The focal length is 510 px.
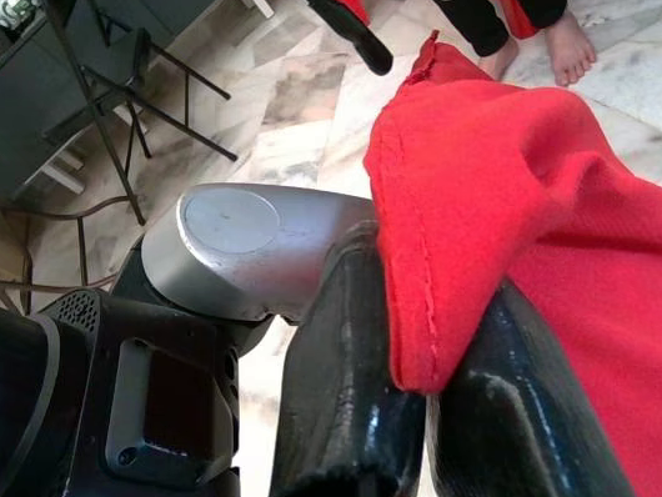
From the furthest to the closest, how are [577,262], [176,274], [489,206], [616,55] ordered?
1. [616,55]
2. [176,274]
3. [577,262]
4. [489,206]

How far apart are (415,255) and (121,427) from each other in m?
0.147

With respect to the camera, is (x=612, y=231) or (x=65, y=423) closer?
(x=612, y=231)

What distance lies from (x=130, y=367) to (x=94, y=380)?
1.3cm

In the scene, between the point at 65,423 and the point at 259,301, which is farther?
the point at 259,301

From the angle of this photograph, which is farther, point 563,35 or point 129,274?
point 563,35

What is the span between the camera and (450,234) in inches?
2.44

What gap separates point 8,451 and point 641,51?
4.071 ft

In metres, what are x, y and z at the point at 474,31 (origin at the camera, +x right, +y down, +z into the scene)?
(0.314, -0.477, 1.113)

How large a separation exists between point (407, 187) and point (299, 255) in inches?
8.44

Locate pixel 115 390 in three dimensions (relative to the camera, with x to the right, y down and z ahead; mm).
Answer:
(-76, 50, 180)

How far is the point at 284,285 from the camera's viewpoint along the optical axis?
279mm

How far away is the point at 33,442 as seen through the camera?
157 mm

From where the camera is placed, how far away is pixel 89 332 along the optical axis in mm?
195

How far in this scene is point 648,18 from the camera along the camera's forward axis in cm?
106.4

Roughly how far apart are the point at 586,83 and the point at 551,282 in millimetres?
1159

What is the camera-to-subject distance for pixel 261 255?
273 mm

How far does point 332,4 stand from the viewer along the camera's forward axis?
14.42 inches

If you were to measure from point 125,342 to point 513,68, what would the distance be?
3.954ft

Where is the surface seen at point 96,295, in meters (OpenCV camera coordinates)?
(-0.096, 0.019, 0.210)

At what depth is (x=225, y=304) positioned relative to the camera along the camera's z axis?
0.274m

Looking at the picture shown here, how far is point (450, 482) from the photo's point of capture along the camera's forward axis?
0.194ft

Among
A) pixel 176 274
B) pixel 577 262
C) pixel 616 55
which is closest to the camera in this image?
pixel 577 262
